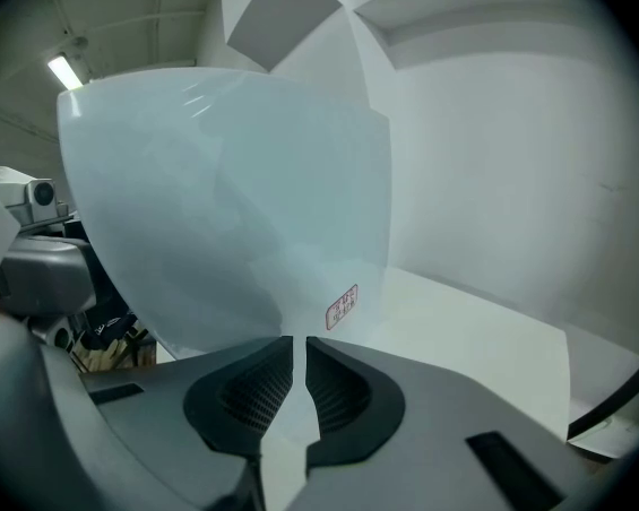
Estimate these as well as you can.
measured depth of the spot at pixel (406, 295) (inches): 14.6
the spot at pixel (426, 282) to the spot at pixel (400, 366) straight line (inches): 15.4
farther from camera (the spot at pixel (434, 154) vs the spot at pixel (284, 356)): spot at pixel (434, 154)
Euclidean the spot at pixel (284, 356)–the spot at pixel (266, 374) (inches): 0.8
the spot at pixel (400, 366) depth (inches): 2.6
